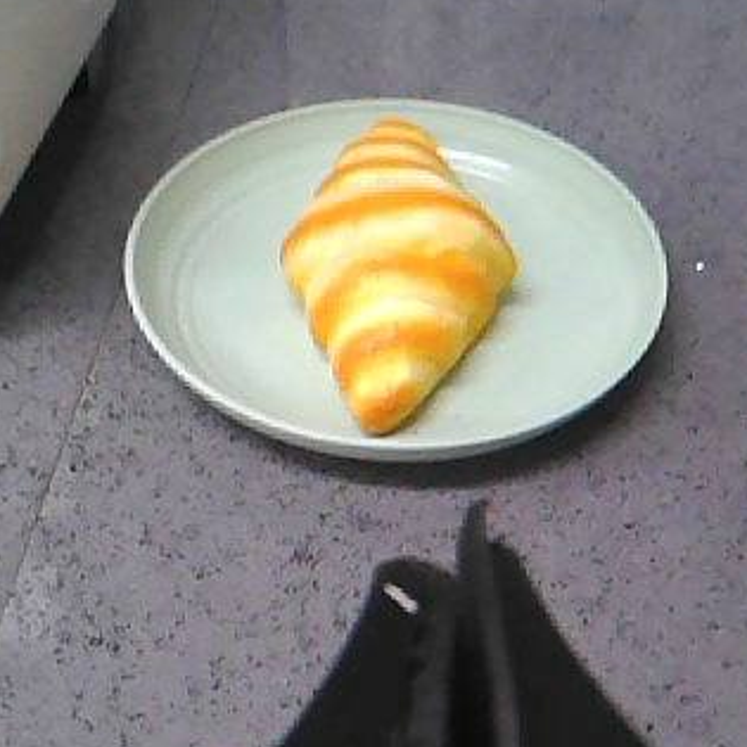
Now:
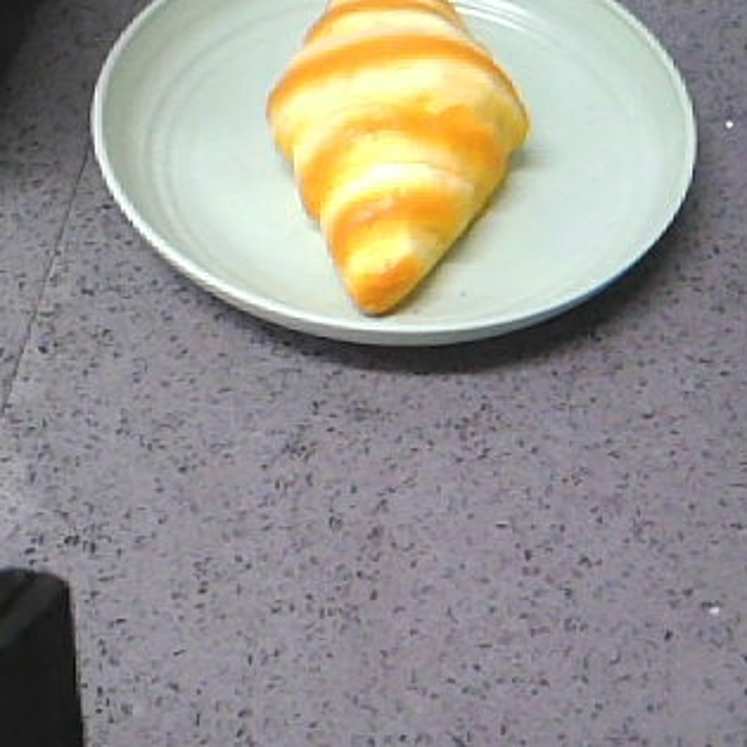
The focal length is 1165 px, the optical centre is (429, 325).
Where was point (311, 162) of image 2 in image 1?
[321, 299]
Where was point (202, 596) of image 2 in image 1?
[216, 692]
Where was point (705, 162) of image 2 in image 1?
[678, 299]
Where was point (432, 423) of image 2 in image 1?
[430, 532]
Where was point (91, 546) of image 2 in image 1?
[114, 646]
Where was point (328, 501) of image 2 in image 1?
[333, 604]
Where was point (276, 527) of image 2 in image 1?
[285, 628]
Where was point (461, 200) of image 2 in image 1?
[455, 332]
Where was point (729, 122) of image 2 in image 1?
[699, 264]
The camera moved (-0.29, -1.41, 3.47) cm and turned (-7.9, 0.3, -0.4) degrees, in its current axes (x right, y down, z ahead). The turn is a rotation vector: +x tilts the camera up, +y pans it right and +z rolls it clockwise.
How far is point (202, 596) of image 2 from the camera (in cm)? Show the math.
In image 1: (216, 692)
Lens distortion: small
Corrected for the turn = (216, 692) rotated by (7.9, -0.3, 0.4) degrees = (215, 521)
Disparity in y = 521 − 596 = -75 px
Pixels from centre = 521 − 325 = 196 px
Depth = (focal length × move down − pixels from centre × move ahead) / disparity = (1165 × (-1.41) − 196 × 3.47) / (-75) = (-1642.65 − 680.12) / (-75) = -2322.77 / (-75) = 31.0 cm
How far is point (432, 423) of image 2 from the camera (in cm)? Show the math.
In image 1: (430, 532)
Lens distortion: small
Corrected for the turn = (430, 532) rotated by (7.9, -0.3, 0.4) degrees = (423, 369)
Disparity in y = 369 − 423 = -54 px
Pixels from centre = 369 − 325 = 44 px
Depth = (focal length × move down − pixels from centre × move ahead) / disparity = (1165 × (-1.41) − 44 × 3.47) / (-54) = (-1642.65 − 152.68) / (-54) = -1795.33 / (-54) = 33.2 cm
